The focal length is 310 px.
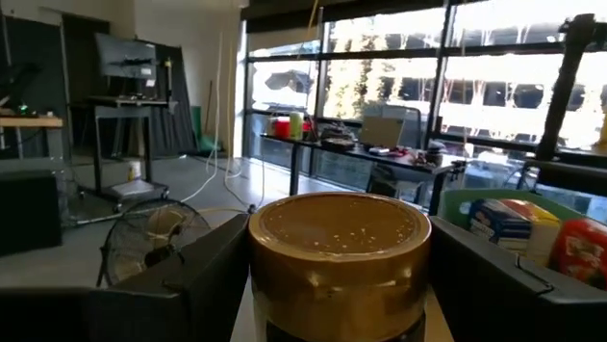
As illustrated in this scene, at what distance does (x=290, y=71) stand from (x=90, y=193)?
291.3 centimetres

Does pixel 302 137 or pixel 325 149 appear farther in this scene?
pixel 302 137

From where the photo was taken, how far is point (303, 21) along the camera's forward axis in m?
4.281

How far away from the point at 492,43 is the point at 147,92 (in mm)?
3251

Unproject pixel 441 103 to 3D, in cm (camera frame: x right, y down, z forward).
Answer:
(143.8, -70.4, 323.2)

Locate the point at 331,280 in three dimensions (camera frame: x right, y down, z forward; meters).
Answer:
(0.007, 0.026, 0.075)

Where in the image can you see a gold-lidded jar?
(338, 256)

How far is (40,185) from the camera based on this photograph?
2.032 meters

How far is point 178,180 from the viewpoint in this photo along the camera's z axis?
12.332 feet

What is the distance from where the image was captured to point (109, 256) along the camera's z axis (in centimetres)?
148.9

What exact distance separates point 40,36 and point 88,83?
55.9 cm

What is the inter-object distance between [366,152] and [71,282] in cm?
193.1

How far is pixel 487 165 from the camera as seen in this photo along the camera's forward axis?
2.846 metres

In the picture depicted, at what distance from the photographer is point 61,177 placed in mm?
2171

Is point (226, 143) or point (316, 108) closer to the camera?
point (316, 108)

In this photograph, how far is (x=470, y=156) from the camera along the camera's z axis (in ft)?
9.985

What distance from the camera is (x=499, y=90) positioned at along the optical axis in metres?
2.861

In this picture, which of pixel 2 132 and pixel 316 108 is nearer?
pixel 2 132
